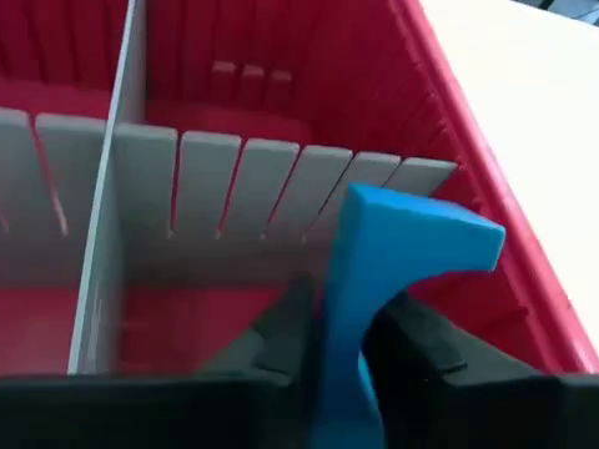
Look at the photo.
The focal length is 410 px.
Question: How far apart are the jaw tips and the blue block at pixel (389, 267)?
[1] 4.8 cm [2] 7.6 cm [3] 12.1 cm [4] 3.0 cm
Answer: [4]

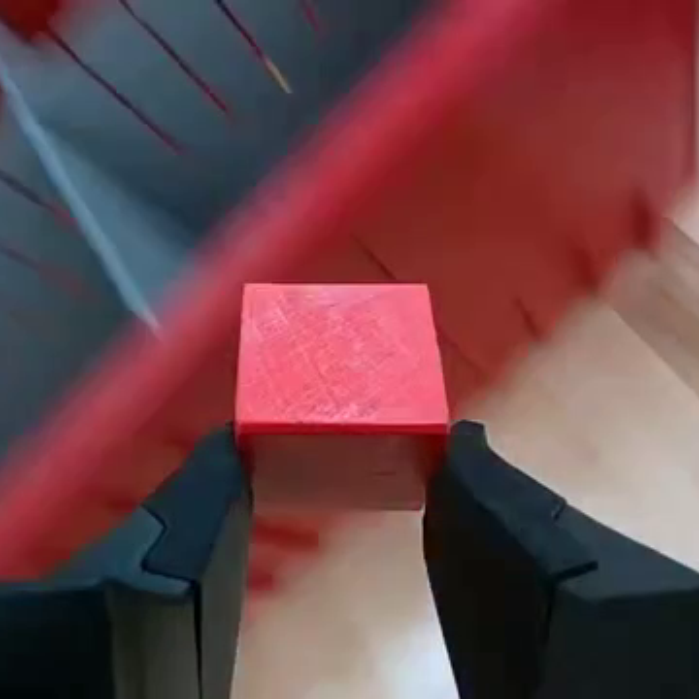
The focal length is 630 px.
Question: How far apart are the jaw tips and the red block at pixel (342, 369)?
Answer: 2.0 cm.

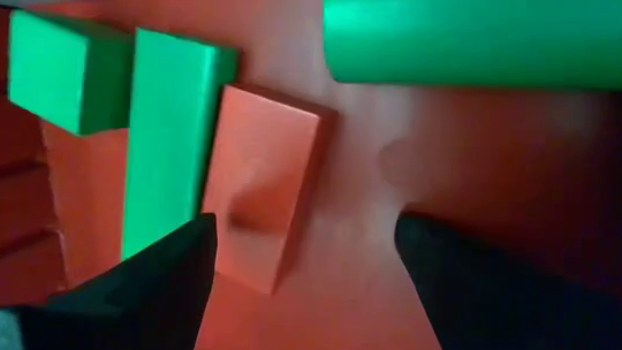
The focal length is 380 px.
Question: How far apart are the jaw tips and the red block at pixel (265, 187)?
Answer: 2.1 cm.

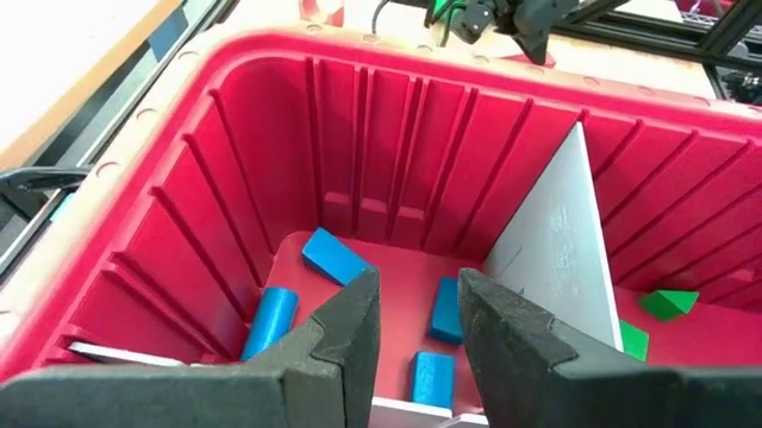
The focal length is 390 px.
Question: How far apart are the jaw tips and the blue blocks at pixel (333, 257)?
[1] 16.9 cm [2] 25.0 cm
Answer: [2]

